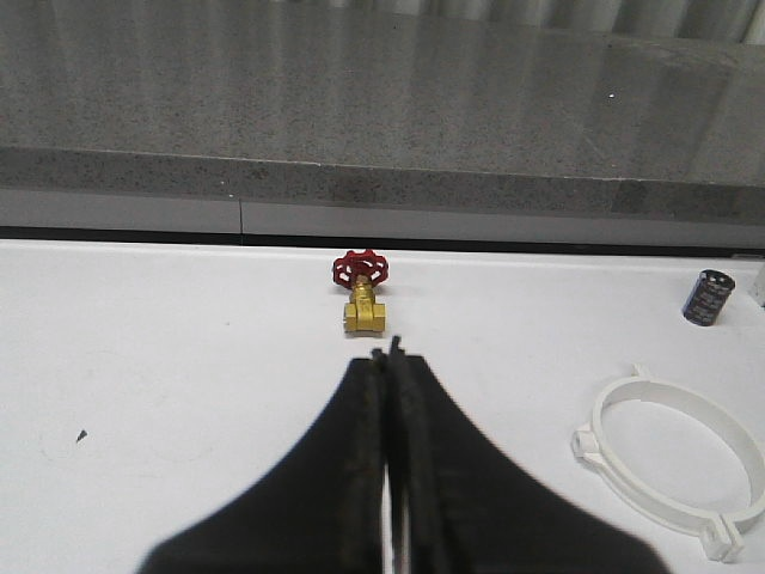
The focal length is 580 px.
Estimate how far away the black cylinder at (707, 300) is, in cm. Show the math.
Real size ≈ 5.3 cm
Edge pixels: (696, 323), (721, 272)
Apparent size = √((721 - 696)² + (323 - 272)²) = 57 px
Distance from the camera = focal length · real size / apparent size = 580 · 5.3 / 57 = 53.9 cm
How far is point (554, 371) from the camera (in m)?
0.491
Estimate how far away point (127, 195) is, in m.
0.558
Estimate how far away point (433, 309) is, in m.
0.543
